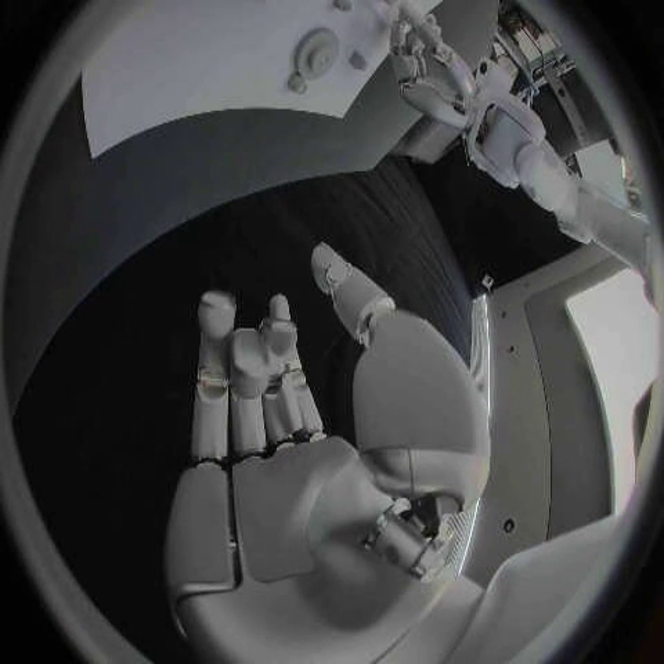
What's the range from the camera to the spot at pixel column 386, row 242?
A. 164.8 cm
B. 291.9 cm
A. 164.8 cm
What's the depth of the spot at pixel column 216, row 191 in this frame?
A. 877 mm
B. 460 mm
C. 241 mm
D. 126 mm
C. 241 mm
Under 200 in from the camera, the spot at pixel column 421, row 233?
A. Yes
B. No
A. Yes
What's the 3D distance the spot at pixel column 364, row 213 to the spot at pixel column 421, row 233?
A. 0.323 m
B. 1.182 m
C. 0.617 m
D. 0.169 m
B. 1.182 m
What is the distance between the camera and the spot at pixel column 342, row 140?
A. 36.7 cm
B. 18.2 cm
A. 36.7 cm
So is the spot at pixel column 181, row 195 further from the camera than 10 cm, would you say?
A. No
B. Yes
B. Yes
